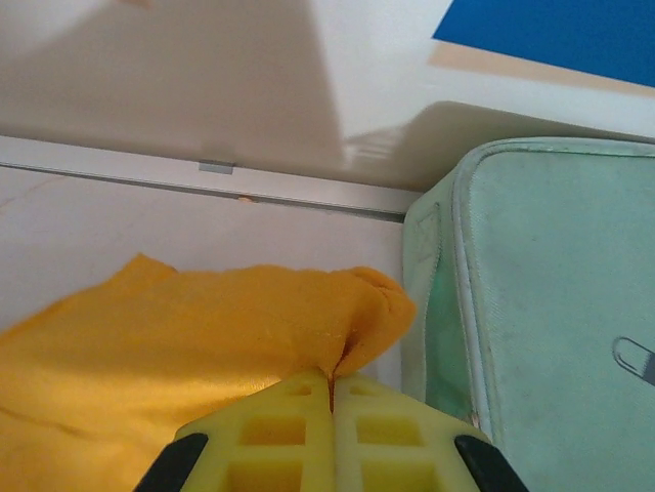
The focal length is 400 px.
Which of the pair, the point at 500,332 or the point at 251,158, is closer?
the point at 500,332

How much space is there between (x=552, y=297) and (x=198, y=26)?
216 millimetres

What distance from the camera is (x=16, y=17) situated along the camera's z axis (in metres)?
0.180

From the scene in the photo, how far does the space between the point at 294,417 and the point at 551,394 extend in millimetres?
169

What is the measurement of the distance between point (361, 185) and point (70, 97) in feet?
0.632

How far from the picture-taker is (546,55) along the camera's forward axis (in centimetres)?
19.0

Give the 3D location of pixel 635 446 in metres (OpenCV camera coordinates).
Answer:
(0.149, 0.097, 0.193)

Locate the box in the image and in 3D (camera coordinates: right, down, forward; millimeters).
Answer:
(542, 297), at (111, 26, 204)

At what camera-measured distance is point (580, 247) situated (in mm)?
218

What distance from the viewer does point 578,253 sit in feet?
0.712

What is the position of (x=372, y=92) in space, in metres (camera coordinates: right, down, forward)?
(0.025, -0.083, 0.217)

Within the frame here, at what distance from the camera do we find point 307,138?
258 mm

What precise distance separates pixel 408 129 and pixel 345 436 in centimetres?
21.4

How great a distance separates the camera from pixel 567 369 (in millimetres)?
196

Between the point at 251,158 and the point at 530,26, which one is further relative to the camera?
the point at 251,158

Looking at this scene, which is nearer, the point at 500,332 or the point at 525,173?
the point at 500,332

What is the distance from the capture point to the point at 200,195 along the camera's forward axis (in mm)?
272

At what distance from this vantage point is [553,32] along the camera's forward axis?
0.177 metres
